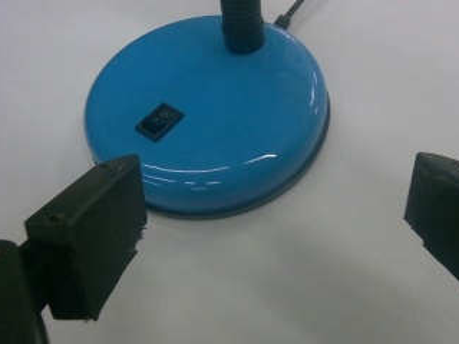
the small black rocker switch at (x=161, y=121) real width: 2 cm
